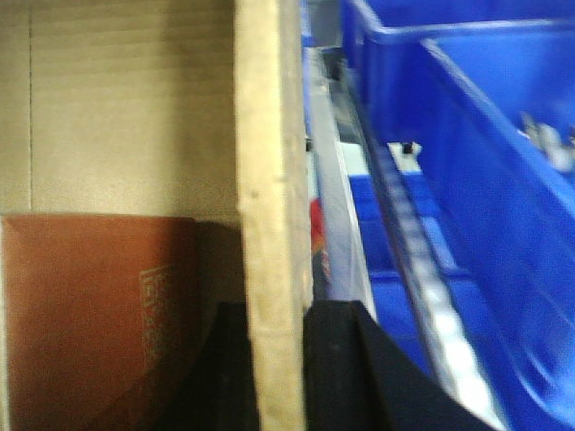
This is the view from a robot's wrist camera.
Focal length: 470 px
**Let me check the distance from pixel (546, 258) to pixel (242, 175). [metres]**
approx 0.336 m

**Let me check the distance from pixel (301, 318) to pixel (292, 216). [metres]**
approx 0.021 m

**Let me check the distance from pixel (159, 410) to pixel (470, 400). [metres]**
approx 0.280 m

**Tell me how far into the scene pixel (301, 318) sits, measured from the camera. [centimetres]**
8.6 cm, roughly.

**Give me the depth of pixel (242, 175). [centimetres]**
7.2 cm, roughly.

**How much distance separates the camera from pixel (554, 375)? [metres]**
Pixel (554, 375) sits about 0.357 m away.

